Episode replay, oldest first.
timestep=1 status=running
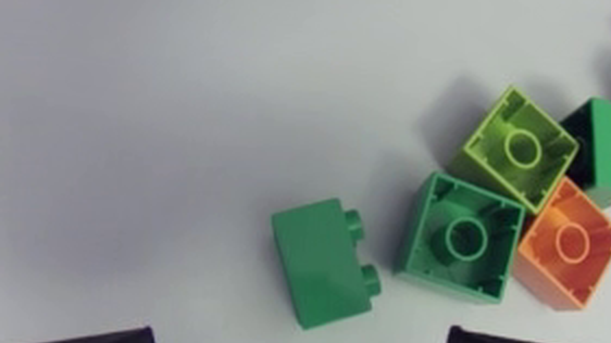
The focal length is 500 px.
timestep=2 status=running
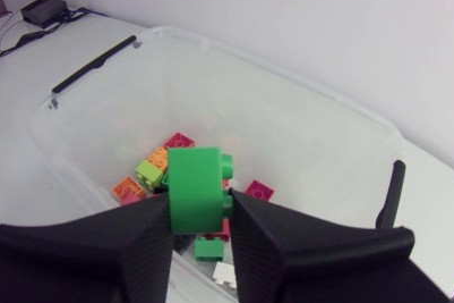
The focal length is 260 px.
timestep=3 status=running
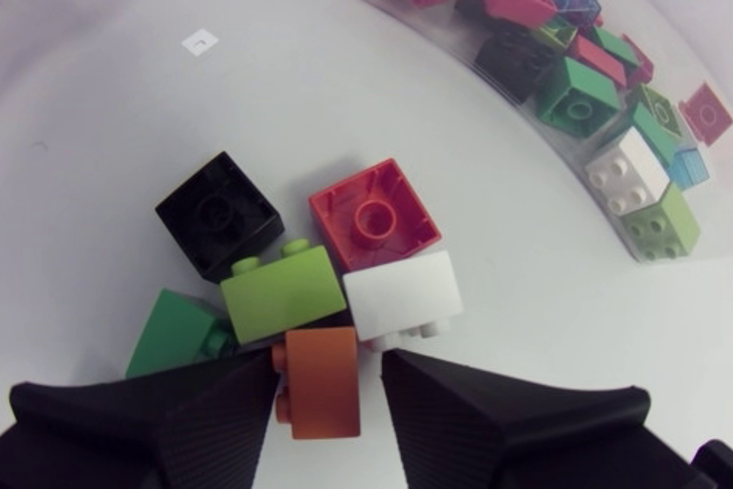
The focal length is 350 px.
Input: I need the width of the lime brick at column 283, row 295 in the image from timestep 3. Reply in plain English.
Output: Around 2.0 centimetres across.
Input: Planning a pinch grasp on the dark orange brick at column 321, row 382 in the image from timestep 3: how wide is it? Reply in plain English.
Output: My estimate is 2.5 centimetres.
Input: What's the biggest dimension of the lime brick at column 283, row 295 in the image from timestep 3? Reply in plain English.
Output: Probably 3.1 centimetres.
